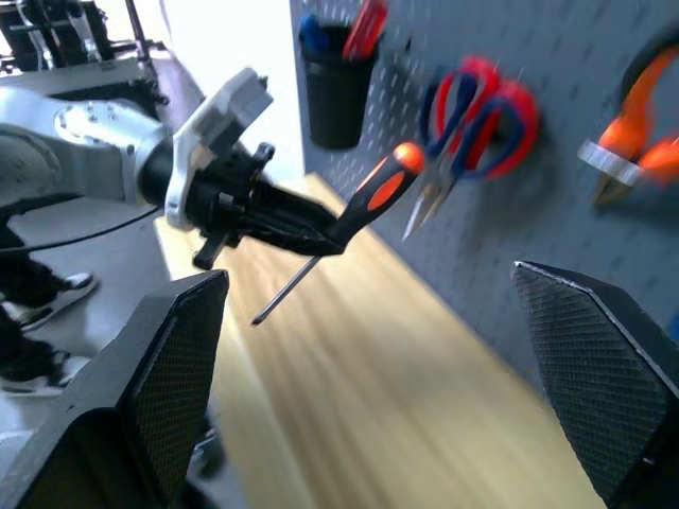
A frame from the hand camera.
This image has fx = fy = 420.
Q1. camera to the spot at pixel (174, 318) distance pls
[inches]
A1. 2.9 inches

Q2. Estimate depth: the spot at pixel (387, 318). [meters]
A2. 0.502 meters

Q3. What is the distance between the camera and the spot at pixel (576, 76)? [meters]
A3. 0.261 meters

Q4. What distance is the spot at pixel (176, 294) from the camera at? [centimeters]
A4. 7.9 centimeters

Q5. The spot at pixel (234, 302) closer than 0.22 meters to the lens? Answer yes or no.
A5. no

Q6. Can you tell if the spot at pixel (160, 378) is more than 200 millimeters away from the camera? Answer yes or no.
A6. no

